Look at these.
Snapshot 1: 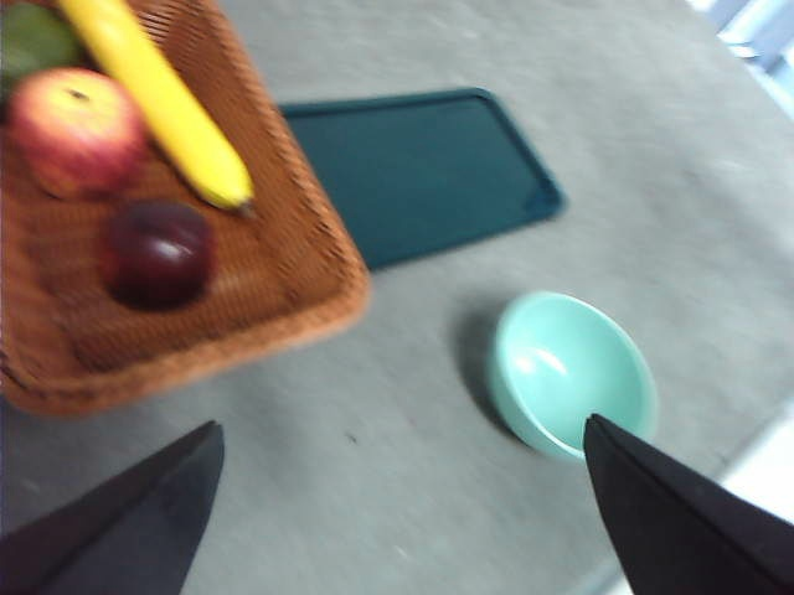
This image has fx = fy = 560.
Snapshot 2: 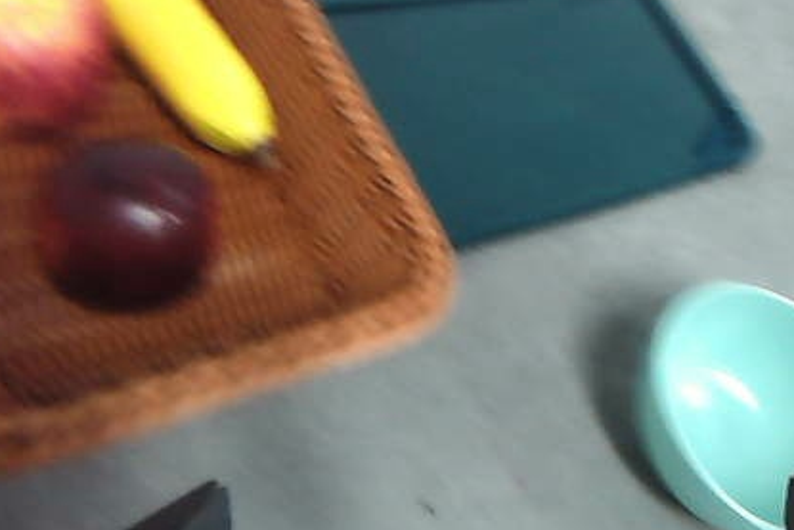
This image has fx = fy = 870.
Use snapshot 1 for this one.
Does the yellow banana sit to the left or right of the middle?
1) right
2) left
2) left
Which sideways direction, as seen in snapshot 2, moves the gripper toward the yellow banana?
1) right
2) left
2) left
